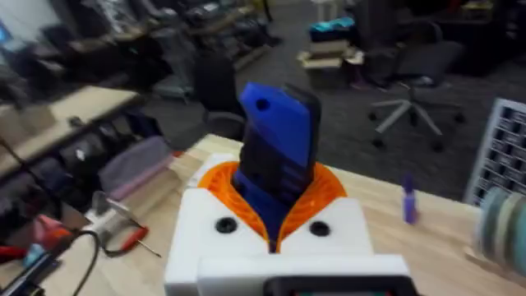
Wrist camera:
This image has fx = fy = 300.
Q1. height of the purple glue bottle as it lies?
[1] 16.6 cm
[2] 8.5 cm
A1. 2

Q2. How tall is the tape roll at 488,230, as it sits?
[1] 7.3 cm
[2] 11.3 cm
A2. 2

